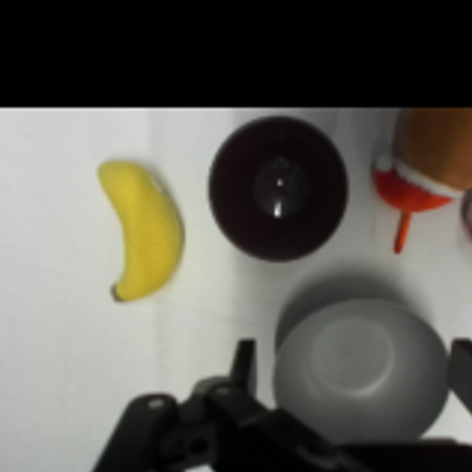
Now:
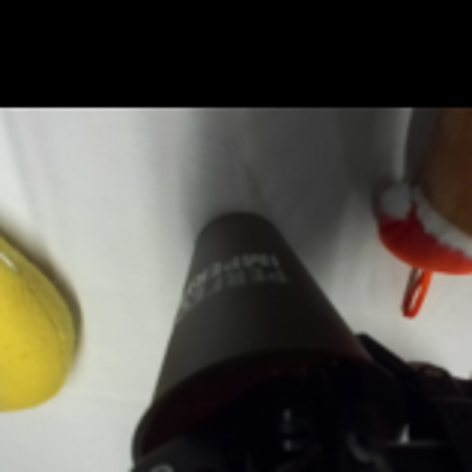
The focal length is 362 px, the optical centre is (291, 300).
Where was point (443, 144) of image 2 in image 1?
[406, 124]
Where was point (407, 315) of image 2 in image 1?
[397, 251]
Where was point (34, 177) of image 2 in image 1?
[176, 148]
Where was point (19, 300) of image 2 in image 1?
[161, 210]
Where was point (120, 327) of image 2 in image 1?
[207, 249]
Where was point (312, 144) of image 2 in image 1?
[336, 135]
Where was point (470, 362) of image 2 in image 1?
[446, 297]
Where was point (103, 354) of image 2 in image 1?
[192, 268]
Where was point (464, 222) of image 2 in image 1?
[419, 165]
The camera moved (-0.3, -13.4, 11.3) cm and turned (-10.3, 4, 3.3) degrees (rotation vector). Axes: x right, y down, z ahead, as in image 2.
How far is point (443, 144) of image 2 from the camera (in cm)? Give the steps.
In image 1: (406, 124)
Lens distortion: small
Corrected for the turn = (406, 124) rotated by (10.3, -4, -3.3) degrees = (377, 33)
Disparity in y = 33 - 144 = -111 px
Pixels from centre = 33 - 300 = -267 px
Depth = (focal length * move down - pixels from centre * move ahead) / disparity = (362 * (-13.4) - (-267) * 11.3) / (-111) = (-4850.8 - (-3017.1)) / (-111) = -1833.7 / (-111) = 16.5 cm
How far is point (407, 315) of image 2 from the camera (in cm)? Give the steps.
In image 1: (397, 251)
Lens distortion: small
Corrected for the turn = (397, 251) rotated by (10.3, -4, -3.3) degrees = (369, 178)
Disparity in y = 178 - 315 = -137 px
Pixels from centre = 178 - 300 = -122 px
Depth = (focal length * move down - pixels from centre * move ahead) / disparity = (362 * (-13.4) - (-122) * 11.3) / (-137) = (-4850.8 - (-1378.6)) / (-137) = -3472.2 / (-137) = 25.3 cm
